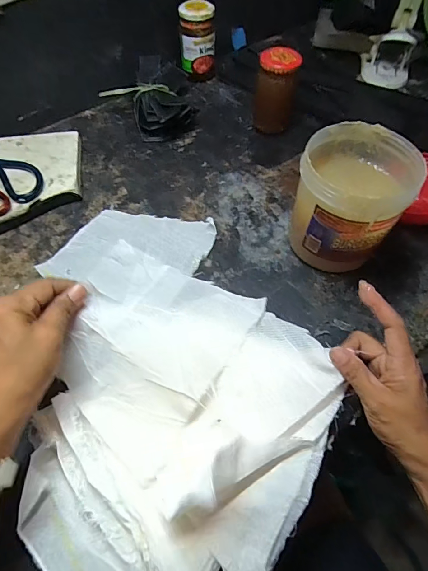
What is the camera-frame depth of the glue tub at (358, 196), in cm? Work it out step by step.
Opposite edges: (349, 121), (349, 271)
True size across the view ≈ 17.1 cm
Size in pixels = 271 - 121 = 150 px
Focal length ≈ 360 px
Depth = focal length * true size / size in pixels = 360 * 17.1 / 150 = 41.0 cm
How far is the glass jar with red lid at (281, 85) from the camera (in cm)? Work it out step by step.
Opposite edges: (282, 46), (272, 134)
True size across the view ≈ 13.4 cm
Size in pixels = sqrt((282 - 272)^2 + (134 - 46)^2) = 89 px
Depth = focal length * true size / size in pixels = 360 * 13.4 / 89 = 54.2 cm
